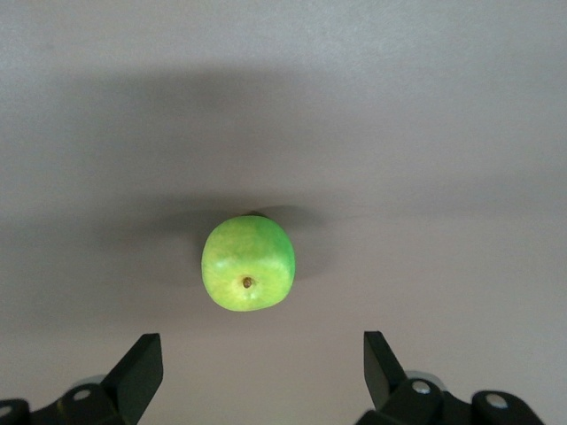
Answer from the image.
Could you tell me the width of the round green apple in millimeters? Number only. 76
